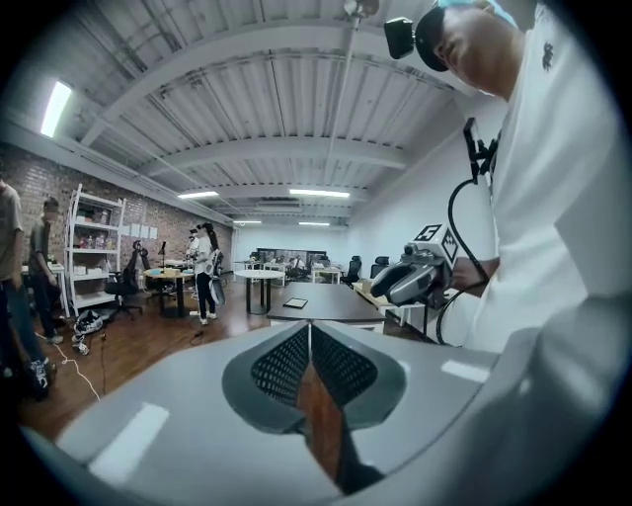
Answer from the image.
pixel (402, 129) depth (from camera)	152.1 cm
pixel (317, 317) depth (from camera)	78.0 cm
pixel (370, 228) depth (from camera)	339.2 cm
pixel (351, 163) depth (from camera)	247.3 cm
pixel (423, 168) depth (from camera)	161.5 cm
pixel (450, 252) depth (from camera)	22.9 cm
